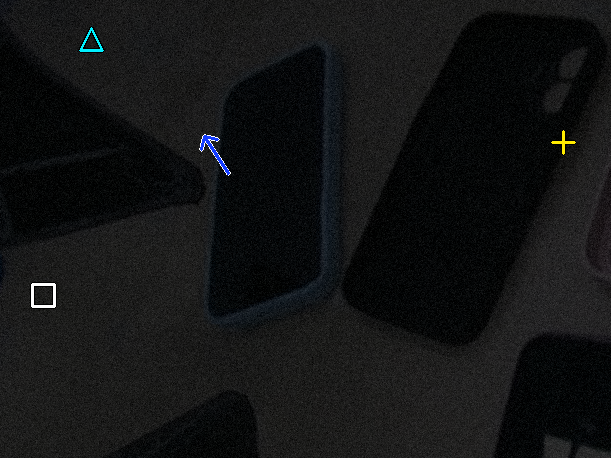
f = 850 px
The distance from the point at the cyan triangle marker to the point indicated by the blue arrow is 18.6 cm.
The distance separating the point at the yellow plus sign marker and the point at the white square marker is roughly 34.1 cm.
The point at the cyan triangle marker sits 65.9 cm from the camera.
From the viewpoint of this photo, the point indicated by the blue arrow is 51.6 cm away.
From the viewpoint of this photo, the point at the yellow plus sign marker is 34.1 cm away.
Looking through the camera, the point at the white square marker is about 55.1 cm away.
